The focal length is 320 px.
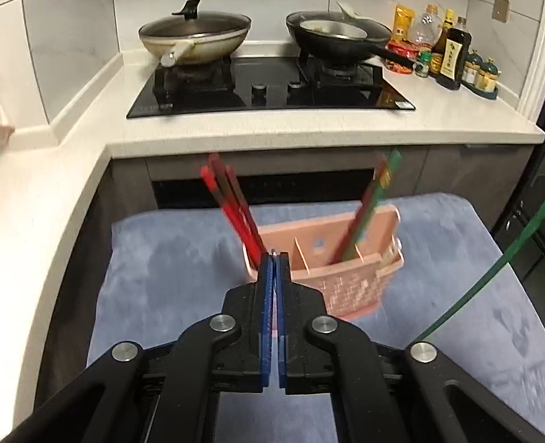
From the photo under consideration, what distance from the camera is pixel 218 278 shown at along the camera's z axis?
46.3cm

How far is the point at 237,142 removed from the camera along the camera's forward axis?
2.158ft

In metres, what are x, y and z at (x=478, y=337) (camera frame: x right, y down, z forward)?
(0.306, 0.187, 0.382)

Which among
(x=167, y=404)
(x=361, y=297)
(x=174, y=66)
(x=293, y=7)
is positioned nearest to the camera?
(x=167, y=404)

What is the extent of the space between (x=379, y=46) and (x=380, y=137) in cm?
24.0

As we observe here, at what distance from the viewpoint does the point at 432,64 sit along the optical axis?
96.5 cm

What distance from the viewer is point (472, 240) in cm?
51.5

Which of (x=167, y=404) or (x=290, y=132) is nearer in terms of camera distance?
(x=167, y=404)

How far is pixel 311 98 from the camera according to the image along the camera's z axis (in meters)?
0.774

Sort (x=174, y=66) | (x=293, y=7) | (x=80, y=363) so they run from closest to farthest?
(x=80, y=363)
(x=174, y=66)
(x=293, y=7)

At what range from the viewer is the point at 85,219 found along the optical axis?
527mm

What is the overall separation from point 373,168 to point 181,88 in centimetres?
55.6

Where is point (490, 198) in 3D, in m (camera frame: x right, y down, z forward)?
(0.791, -0.057, 0.957)

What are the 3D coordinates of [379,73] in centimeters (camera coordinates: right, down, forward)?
(31.7, -42.7, 81.9)

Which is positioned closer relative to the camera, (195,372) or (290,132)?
(195,372)

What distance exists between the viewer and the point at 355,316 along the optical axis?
1.380 ft

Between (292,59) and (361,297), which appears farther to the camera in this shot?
(292,59)

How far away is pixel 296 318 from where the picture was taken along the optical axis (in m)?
0.091

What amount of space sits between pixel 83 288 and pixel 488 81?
1.361 meters

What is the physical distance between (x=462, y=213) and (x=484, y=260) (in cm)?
12.4

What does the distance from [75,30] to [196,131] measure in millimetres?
478

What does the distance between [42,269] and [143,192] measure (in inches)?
15.40

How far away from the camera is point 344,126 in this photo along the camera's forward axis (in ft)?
2.238
